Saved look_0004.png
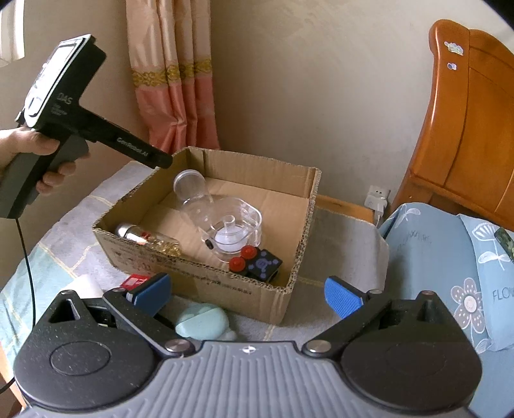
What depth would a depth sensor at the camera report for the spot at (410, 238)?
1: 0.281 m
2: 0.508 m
2: 0.508 m
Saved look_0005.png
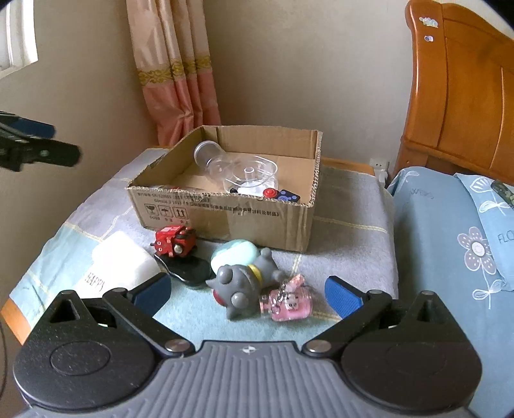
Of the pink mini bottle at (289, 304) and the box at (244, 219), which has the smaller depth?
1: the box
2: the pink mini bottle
2: the pink mini bottle
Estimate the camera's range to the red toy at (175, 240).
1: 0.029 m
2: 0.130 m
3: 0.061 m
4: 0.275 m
4: 0.275 m
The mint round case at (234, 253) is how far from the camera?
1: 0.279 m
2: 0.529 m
1: 0.279 m
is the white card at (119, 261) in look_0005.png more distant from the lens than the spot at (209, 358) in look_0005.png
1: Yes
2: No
1: Yes
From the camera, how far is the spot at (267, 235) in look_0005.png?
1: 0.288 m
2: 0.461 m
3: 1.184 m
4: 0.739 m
1: 0.288 m
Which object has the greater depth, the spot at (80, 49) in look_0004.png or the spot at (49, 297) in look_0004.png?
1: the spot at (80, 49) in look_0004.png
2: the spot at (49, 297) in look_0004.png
2: the spot at (49, 297) in look_0004.png
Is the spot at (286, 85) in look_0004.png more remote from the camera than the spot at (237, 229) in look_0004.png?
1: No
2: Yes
2: Yes
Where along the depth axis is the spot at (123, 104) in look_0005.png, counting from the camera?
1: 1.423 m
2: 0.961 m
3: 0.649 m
3: 0.649 m
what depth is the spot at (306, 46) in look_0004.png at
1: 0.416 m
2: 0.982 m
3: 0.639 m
3: 0.639 m
